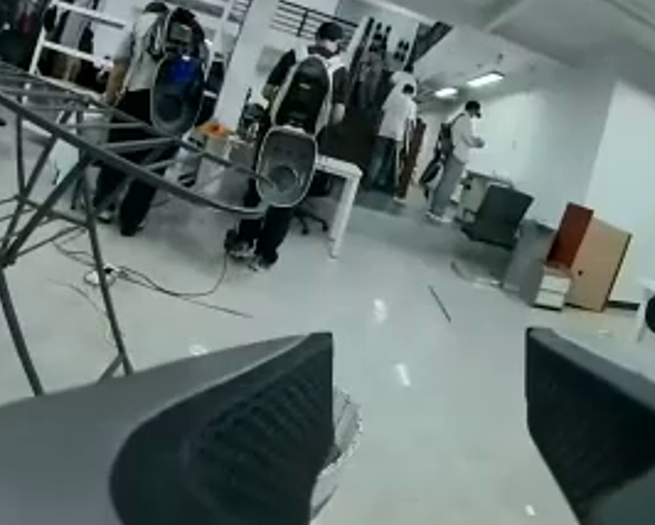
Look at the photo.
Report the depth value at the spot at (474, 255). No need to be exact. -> 14 ft.
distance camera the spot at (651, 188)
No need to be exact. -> 10 ft.
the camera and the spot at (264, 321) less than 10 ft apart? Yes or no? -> Yes.
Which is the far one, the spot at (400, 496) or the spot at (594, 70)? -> The spot at (594, 70).
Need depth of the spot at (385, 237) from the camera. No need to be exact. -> 14 ft.
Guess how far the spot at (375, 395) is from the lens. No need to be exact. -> 5 ft.
